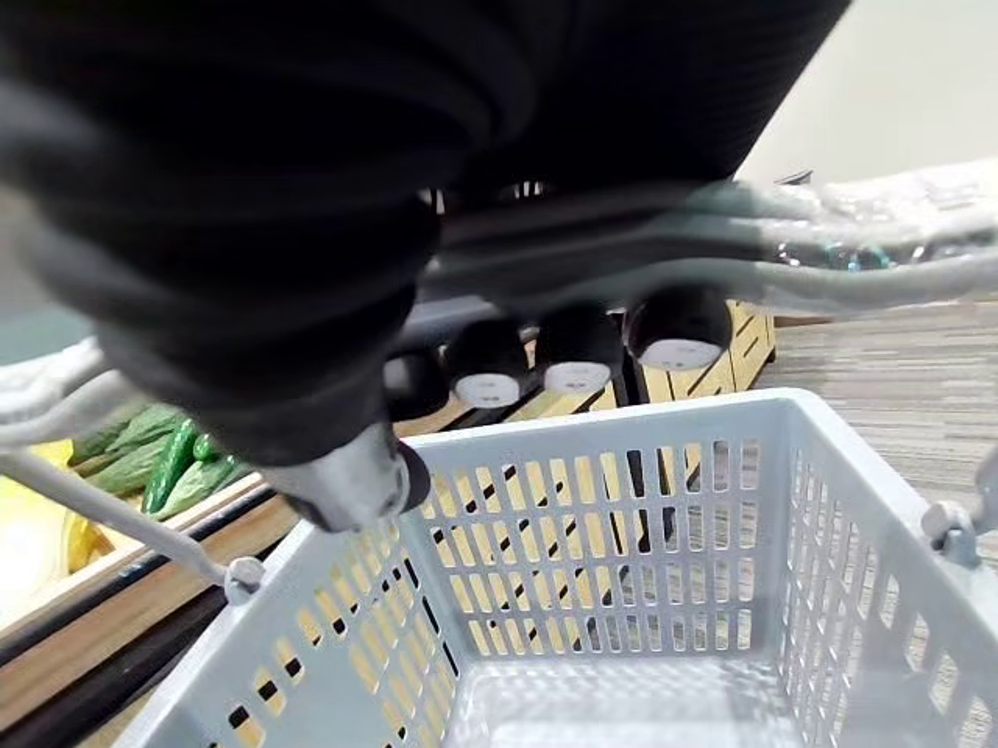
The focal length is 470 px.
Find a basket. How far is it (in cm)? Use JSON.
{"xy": [705, 572], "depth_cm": 30.2}
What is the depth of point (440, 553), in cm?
36.1
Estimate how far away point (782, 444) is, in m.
0.259
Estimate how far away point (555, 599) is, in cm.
33.6
